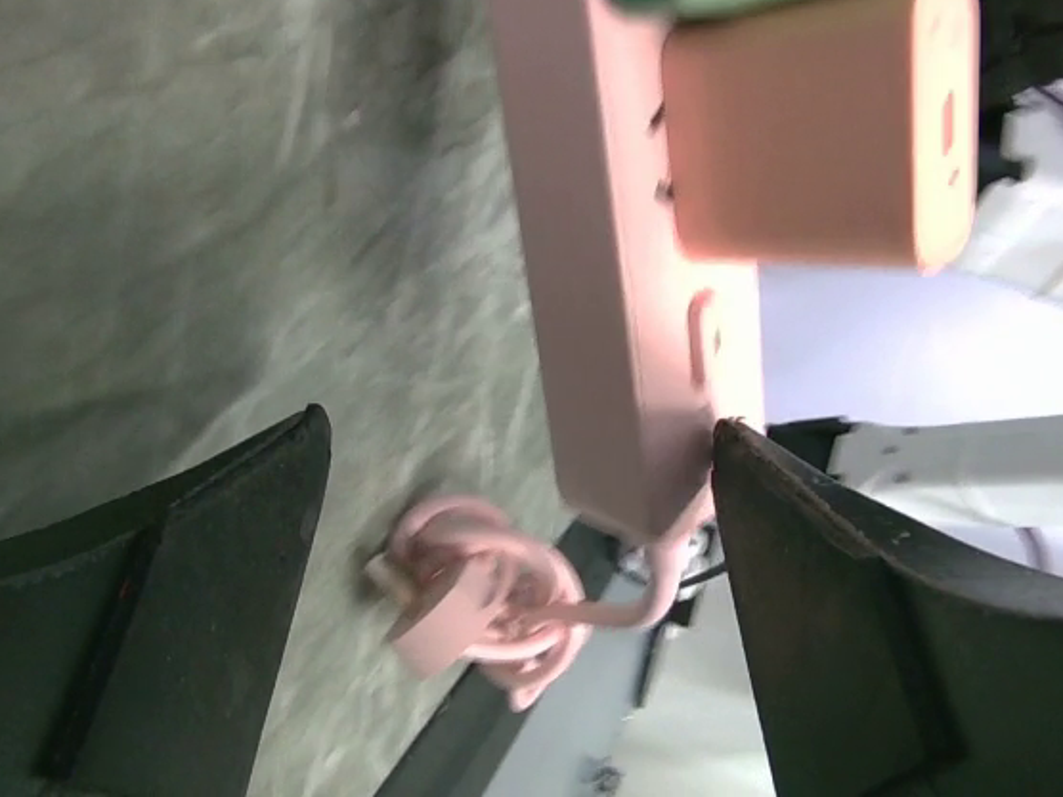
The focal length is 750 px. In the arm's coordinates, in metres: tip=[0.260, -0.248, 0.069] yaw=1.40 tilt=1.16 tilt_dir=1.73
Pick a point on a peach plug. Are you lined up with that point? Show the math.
Peach plug: pixel (819, 119)
Spot straight below the gripper: (518, 432)
Offset right in the image ≈ 0.010 m
Offset up in the image ≈ 0.066 m
Image right, in the arm's axes = (cos(yaw), sin(yaw)) = (cos(1.40), sin(1.40)) = (0.170, 0.985)
Image up, in the arm's axes = (-sin(yaw), cos(yaw)) = (-0.985, 0.170)
Move = offset right * image right + offset up * image up = 0.010 * (0.170, 0.985) + 0.066 * (-0.985, 0.170) = (-0.063, 0.021) m
Goal = tip + move = (0.260, -0.248) + (-0.063, 0.021) = (0.197, -0.227) m
Distance to move = sqrt((-0.063)^2 + 0.021^2) = 0.066 m
Lined up (within 0.02 m)? 0.066 >= 0.02, so no
